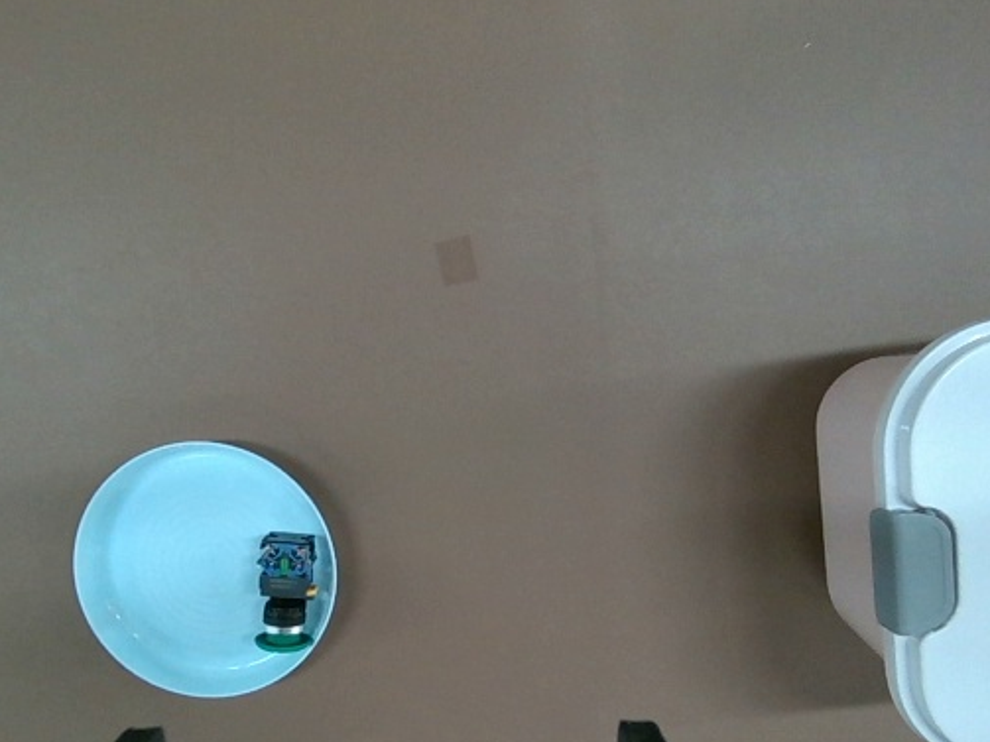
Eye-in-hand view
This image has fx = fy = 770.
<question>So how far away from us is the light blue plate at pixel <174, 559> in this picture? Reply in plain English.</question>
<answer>The camera sees the light blue plate at pixel <174, 559> at a depth of 0.548 meters.</answer>
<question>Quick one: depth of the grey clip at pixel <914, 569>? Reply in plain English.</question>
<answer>The camera's distance to the grey clip at pixel <914, 569> comes out to 0.376 meters.</answer>
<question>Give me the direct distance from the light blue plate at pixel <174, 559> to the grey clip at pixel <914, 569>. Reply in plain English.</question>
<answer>Measured point to point, the light blue plate at pixel <174, 559> and the grey clip at pixel <914, 569> are 0.462 meters apart.</answer>
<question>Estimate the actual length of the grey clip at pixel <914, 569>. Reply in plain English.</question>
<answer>Based on the photo, the length of the grey clip at pixel <914, 569> is estimated at 0.066 meters.</answer>
